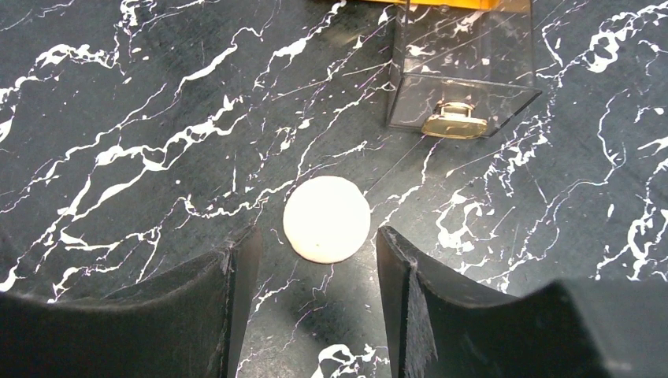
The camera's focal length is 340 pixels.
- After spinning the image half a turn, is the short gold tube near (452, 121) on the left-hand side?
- yes
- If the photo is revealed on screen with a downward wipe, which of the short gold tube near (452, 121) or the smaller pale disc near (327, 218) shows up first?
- the short gold tube
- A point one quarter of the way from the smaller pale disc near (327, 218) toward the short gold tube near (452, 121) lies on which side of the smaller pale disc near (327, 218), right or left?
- right
